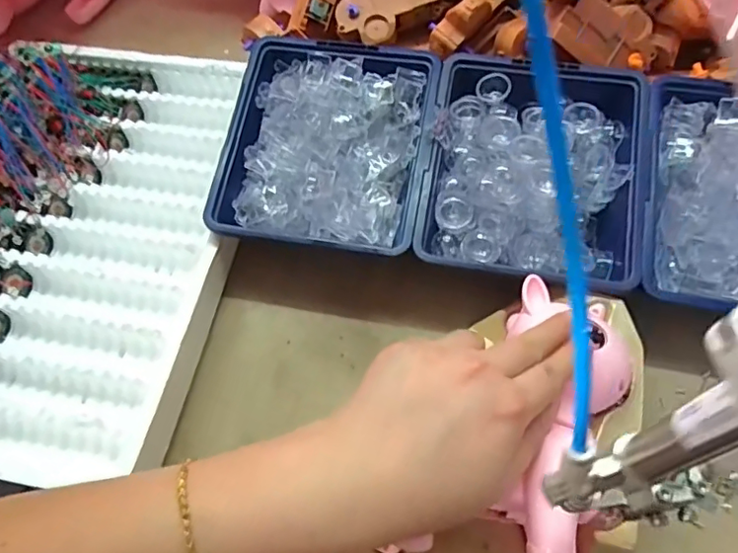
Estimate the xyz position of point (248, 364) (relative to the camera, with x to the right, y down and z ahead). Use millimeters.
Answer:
(-84, 61, 386)

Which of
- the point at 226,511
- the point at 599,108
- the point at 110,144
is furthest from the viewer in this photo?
the point at 110,144

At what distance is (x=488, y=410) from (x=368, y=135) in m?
0.243

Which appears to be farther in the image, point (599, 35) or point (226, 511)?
point (599, 35)

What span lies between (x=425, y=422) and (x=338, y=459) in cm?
3.9

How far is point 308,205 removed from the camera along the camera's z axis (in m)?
0.382

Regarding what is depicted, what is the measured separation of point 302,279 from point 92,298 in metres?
0.151

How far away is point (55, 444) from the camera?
0.357m

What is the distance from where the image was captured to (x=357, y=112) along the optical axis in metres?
0.411

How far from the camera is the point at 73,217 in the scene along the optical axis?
42.2cm

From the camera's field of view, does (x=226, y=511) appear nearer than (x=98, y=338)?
Yes

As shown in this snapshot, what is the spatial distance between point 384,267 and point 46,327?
9.51 inches

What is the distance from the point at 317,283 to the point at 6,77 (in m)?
0.302

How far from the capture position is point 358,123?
1.345ft

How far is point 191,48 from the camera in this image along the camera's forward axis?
1.810ft

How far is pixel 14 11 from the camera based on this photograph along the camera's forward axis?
1.742 ft

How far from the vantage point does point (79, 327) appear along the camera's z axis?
0.381 metres

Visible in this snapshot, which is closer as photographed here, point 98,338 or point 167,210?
point 98,338

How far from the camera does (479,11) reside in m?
0.428

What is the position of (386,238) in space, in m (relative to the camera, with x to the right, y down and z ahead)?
(0.012, -0.026, 0.376)

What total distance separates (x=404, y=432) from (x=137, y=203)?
298 mm

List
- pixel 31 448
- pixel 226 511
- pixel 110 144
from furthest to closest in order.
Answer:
pixel 110 144, pixel 31 448, pixel 226 511

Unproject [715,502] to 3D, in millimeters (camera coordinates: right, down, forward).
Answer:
(211, 137, 338)
